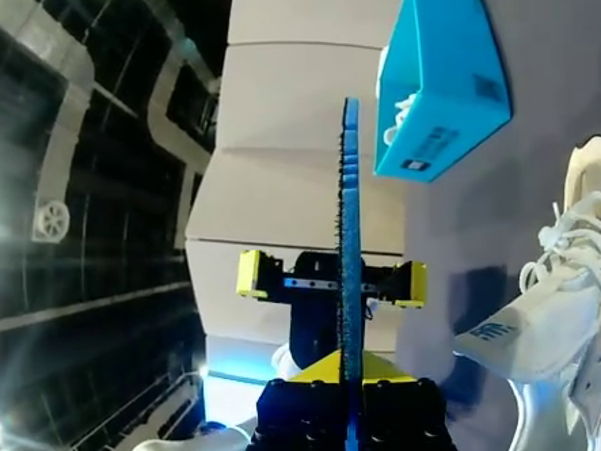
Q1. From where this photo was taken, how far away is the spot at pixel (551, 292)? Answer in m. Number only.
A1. 0.105

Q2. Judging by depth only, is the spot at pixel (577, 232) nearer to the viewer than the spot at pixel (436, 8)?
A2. yes

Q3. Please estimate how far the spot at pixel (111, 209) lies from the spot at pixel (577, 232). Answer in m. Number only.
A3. 4.496

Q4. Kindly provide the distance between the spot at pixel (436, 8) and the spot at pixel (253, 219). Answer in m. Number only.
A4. 1.512

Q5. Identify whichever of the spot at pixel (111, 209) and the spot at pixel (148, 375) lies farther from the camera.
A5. spot at pixel (148, 375)

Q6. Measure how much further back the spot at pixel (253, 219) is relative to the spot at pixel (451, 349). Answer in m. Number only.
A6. 1.286

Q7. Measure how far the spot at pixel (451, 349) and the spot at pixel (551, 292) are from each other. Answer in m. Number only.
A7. 0.410

